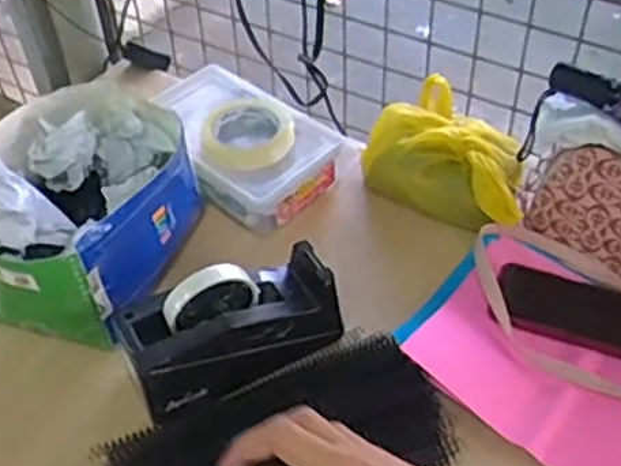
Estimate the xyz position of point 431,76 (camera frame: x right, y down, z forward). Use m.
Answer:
(0.147, -0.190, 0.963)

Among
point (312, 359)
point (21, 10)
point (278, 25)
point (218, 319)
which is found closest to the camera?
point (218, 319)

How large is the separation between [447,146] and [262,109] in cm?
24.4

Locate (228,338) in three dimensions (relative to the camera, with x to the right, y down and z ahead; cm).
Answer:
(-7.5, 9.7, 74.7)

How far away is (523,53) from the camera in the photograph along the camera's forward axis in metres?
0.879

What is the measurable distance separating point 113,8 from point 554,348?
2.637ft

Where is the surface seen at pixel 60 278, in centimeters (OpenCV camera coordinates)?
(-22.9, 4.2, 75.4)

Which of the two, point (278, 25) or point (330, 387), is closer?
point (330, 387)

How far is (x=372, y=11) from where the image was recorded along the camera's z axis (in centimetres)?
94.8

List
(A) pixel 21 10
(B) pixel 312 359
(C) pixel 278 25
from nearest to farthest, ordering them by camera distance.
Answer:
(B) pixel 312 359 → (C) pixel 278 25 → (A) pixel 21 10

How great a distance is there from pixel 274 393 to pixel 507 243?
1.090ft

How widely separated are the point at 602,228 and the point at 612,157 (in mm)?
93

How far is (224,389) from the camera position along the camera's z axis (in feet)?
2.538

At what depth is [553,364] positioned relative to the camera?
0.788 meters

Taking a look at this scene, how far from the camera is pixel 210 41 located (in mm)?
1133

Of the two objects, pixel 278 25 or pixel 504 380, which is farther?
pixel 278 25

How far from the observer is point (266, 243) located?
95.3 centimetres

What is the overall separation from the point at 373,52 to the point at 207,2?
0.257 meters

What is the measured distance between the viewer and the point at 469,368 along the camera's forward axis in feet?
2.616

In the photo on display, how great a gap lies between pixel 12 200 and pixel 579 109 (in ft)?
1.936

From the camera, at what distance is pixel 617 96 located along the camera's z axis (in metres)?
0.796

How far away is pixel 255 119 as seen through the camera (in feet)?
3.312

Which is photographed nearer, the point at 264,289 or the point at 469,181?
the point at 264,289
